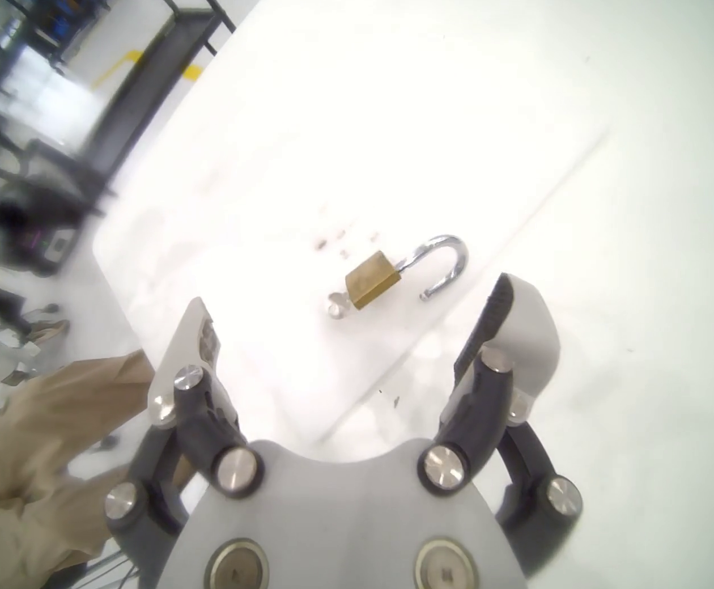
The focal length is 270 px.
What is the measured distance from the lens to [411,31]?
0.783ft

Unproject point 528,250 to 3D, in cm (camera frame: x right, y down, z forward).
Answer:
(11.0, -2.8, 17.4)

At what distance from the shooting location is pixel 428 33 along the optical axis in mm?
232

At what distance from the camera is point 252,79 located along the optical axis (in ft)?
1.03

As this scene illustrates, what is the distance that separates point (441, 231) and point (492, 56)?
0.509 feet

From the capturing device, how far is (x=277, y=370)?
0.723 ft

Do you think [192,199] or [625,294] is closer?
[625,294]

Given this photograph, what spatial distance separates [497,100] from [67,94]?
3303 millimetres

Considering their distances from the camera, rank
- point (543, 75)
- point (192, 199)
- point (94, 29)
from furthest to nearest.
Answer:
point (94, 29), point (192, 199), point (543, 75)

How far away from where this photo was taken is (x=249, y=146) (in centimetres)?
28.7

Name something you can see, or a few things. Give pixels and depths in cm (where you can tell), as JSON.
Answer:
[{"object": "white table", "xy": [389, 110], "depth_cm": 23.1}, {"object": "brass padlock", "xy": [374, 278]}, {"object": "small silver key", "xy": [338, 305], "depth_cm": 21.0}]

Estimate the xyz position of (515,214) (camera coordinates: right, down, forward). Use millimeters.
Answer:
(106, -53, 180)

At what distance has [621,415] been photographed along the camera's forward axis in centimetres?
14.5

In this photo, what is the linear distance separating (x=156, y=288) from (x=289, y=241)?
0.595 ft

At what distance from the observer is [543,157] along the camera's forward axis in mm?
180

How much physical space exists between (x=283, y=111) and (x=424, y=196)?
194 millimetres

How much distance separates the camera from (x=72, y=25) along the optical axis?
6.651 ft

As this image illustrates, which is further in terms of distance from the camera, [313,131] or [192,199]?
[192,199]
